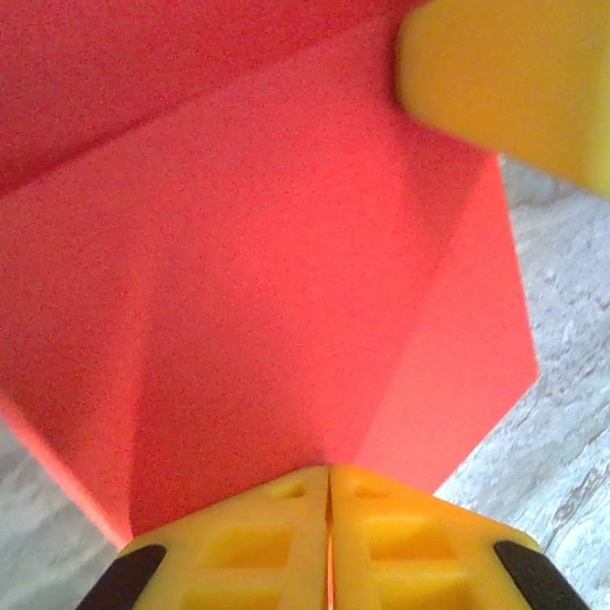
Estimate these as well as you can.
### Which way, up or down in the wrist camera picture, should the jaws move so they point straight at the red block at (262, 285)?
Up

### The red block at (262, 285), left or right of the fingertips, and how much in centimeters?
Left 1.0 cm

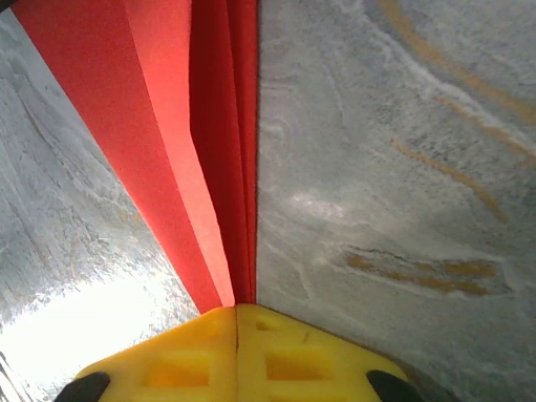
### Which way, up or down in the wrist camera picture, should the jaws move so they point straight at the red sheet at (143, 29)?
Up

### The red sheet at (143, 29), left or right of the fingertips, and how much in centimeters?
Left 2.2 cm

